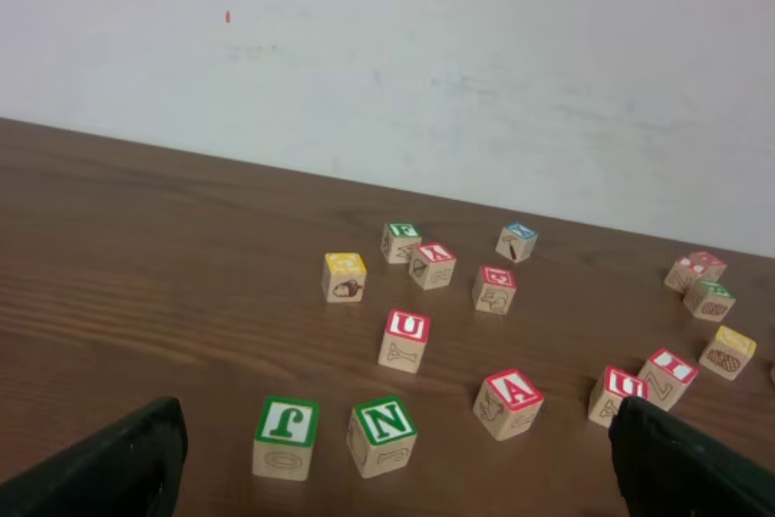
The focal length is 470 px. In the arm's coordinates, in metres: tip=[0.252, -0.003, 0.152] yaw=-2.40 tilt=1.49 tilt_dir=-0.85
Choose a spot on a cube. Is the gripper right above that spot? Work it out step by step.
Cube: at (381, 428)
Going straight down, the gripper lands: below the image
Offset right in the image ~ 0.020 m
Offset up in the image ~ 0.106 m
Image right, in the arm's axes = (cos(yaw), sin(yaw)) = (cos(-2.40), sin(-2.40)) = (-0.737, -0.675)
Image up, in the arm's axes = (-sin(yaw), cos(yaw)) = (0.675, -0.737)
Move = offset right * image right + offset up * image up = 0.020 * (-0.737, -0.675) + 0.106 * (0.675, -0.737) = (0.057, -0.092) m
New position = tip + move = (0.252, -0.003) + (0.057, -0.092) = (0.309, -0.095) m
Distance to move = sqrt(0.057**2 + (-0.092)**2) = 0.108 m
Lined up (within 0.02 m)? 0.108 >= 0.02, so no
